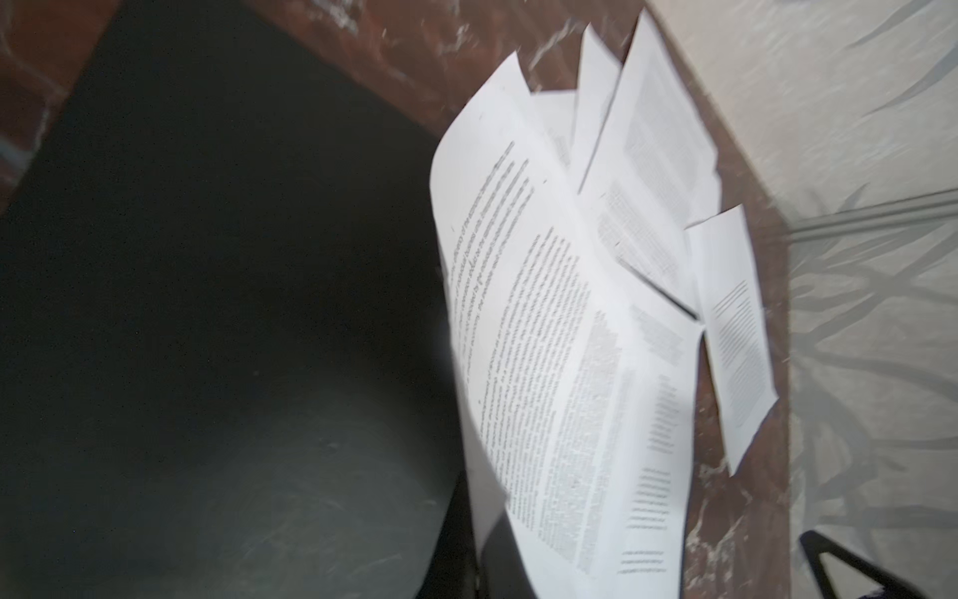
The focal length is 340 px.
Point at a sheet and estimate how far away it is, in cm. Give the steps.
Position in the image: (723, 258)
Edges: (716, 216), (754, 435)
Size in pixels = √((754 − 716)² + (435 − 216)²) = 222 px
Real size ≈ 29.6 cm
Depth = focal length × real size ÷ size in pixels = 340 × 29.6 ÷ 222 = 45.3 cm
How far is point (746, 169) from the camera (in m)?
0.541
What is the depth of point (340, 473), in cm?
15.8
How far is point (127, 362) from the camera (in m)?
0.120
